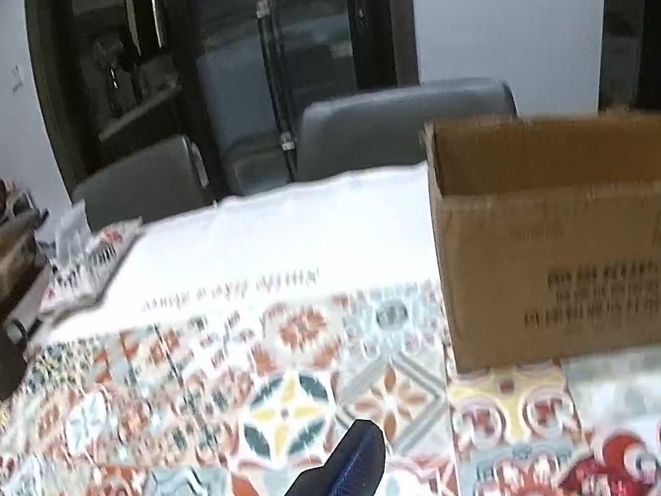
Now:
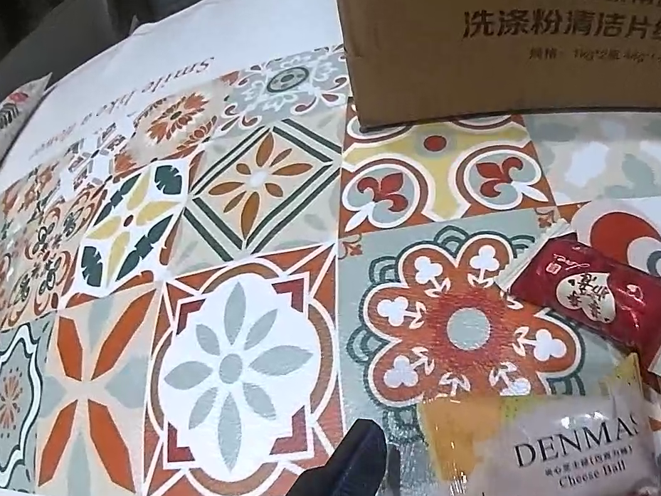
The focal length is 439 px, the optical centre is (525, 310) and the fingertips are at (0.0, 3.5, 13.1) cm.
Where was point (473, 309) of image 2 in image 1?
[537, 495]
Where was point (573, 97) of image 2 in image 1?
[594, 346]
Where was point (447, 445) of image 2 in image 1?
out of view
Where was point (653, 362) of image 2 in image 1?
out of view
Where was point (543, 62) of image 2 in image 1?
[573, 333]
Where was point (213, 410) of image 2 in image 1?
out of view
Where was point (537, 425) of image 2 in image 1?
out of view
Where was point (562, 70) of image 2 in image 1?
[586, 335]
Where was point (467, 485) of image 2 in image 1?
out of view
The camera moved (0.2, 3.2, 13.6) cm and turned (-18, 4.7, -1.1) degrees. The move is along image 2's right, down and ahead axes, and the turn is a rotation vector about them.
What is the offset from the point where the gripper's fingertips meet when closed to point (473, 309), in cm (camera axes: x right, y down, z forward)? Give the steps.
In image 1: (537, 495)
Lens distortion: too large to triangulate
Depth ≈ 15.4 cm
Right of the camera = (x - centre x) · depth / focal length = (473 - 525) · 15.4 / 439 = -1.8 cm
Down from the camera = (y - centre y) · depth / focal length = (309 - 310) · 15.4 / 439 = 0.0 cm
Offset = (right, down, depth) - fingertips = (-1.8, 0.0, 15.4) - (0.0, 3.5, 13.1) = (-1.8, -3.5, 2.3) cm
If I closed now, would that point be between the fingertips? no
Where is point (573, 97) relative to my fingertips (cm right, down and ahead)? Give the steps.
In image 1: (594, 346)
Lens distortion: too large to triangulate
Depth ≈ 20.6 cm
Right of the camera ≈ 2.5 cm
Down from the camera ≈ -11.0 cm
Offset = (right, down, depth) - fingertips = (2.5, -11.0, 20.6) - (0.0, 3.5, 13.1) = (2.5, -14.5, 7.5) cm
If I closed now, would that point be between the fingertips? no
